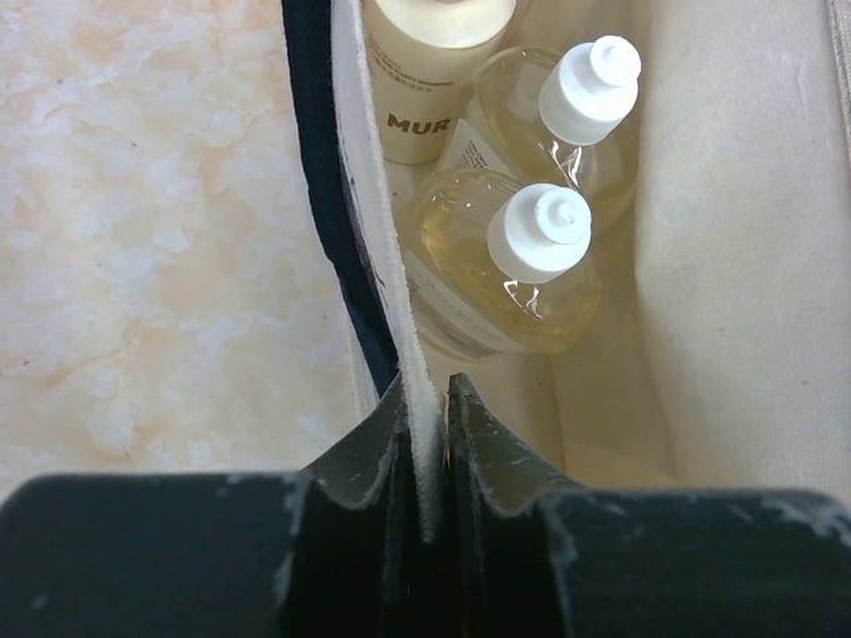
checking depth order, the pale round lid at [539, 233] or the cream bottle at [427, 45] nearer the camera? The pale round lid
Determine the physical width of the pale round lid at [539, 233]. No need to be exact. 3 centimetres
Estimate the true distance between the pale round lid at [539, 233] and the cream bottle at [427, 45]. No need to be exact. 13 centimetres
